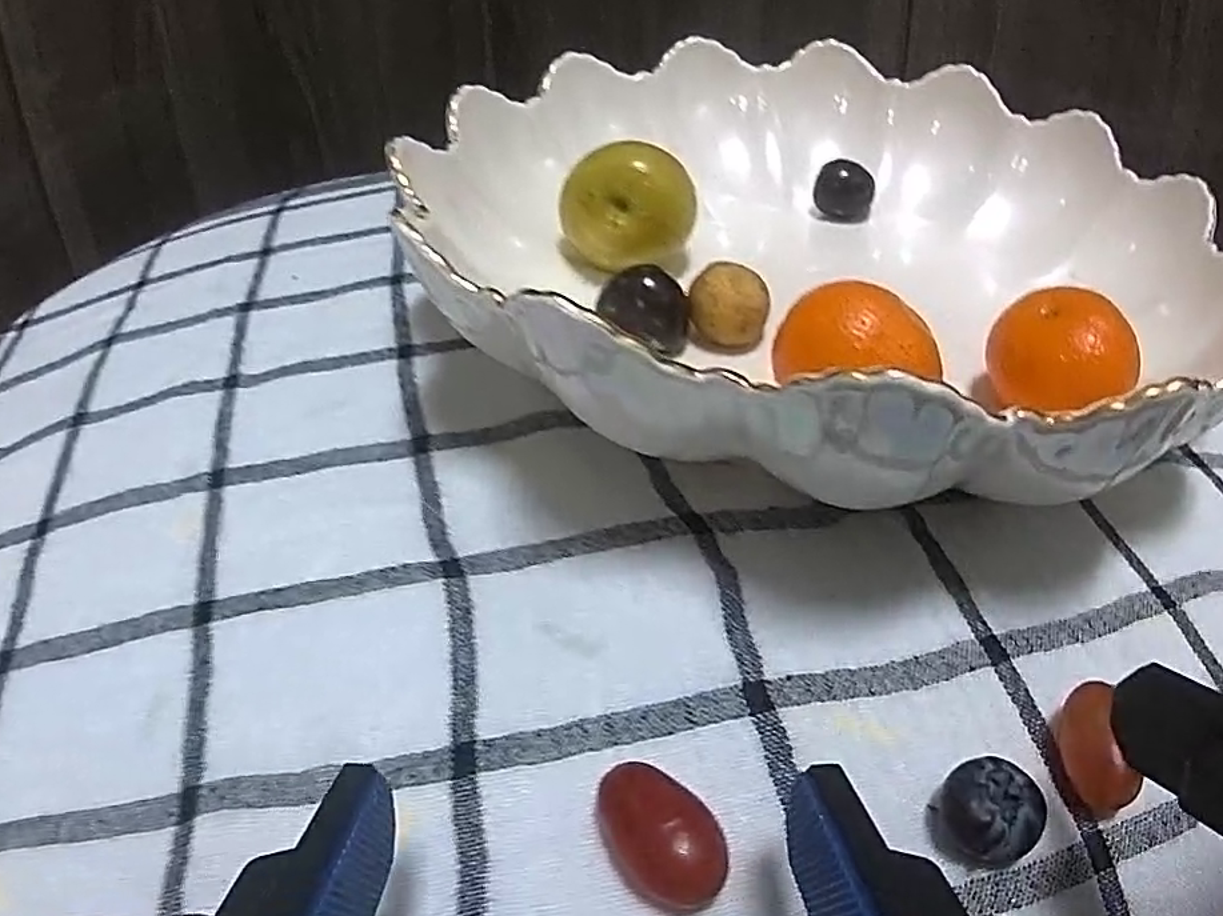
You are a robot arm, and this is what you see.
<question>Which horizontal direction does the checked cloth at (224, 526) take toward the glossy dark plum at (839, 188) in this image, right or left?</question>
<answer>right</answer>
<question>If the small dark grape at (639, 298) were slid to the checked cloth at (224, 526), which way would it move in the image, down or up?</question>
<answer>down</answer>
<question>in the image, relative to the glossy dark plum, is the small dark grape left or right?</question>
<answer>left</answer>
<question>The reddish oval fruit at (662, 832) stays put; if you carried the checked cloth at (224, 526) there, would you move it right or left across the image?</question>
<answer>right</answer>
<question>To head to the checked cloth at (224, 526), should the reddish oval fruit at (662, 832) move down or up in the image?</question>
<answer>up</answer>
